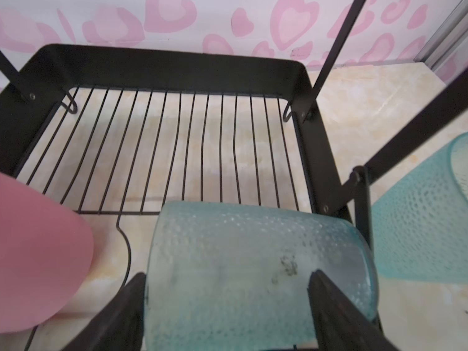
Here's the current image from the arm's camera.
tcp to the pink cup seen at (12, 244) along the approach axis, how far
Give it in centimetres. 1.2 cm.
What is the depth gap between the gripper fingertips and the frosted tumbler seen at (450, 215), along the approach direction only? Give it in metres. 0.026 m.
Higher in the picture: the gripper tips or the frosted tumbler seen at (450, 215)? The frosted tumbler seen at (450, 215).
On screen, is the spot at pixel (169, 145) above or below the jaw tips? Above.
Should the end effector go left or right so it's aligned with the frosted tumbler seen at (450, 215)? Right.
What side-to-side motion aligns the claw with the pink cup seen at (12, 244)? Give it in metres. 0.101 m to the left.
